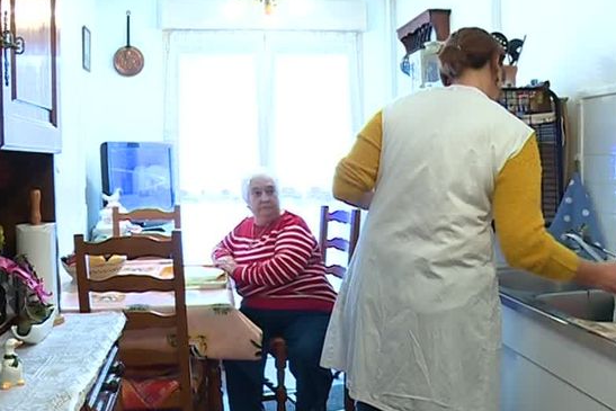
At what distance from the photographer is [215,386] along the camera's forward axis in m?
2.82

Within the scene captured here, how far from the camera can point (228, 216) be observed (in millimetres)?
5070

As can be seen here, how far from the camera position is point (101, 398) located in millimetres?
1585

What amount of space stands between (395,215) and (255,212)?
126 centimetres

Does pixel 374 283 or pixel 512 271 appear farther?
pixel 512 271

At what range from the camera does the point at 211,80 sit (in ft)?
16.5

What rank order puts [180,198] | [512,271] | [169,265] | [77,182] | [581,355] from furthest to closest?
[180,198], [77,182], [169,265], [512,271], [581,355]

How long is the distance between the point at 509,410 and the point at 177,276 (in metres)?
1.10

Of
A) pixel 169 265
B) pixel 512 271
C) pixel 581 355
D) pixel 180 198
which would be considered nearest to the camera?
pixel 581 355

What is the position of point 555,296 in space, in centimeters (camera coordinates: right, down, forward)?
(74, 27, 218)

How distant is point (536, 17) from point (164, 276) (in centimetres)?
188

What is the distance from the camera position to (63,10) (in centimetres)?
373

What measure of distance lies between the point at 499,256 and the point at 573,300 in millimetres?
474

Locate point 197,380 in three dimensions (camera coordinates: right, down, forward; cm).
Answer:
(-39, 62, 259)

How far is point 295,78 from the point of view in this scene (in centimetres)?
511

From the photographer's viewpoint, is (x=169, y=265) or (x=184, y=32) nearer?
(x=169, y=265)

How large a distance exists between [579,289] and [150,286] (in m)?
1.40

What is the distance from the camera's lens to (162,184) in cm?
469

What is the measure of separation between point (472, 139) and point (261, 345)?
1242 mm

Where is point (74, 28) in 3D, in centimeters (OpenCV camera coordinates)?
(-130, -98, 403)

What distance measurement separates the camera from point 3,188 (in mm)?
2028

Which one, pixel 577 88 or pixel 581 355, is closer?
pixel 581 355

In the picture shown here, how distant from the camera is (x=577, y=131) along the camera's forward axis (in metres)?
2.61
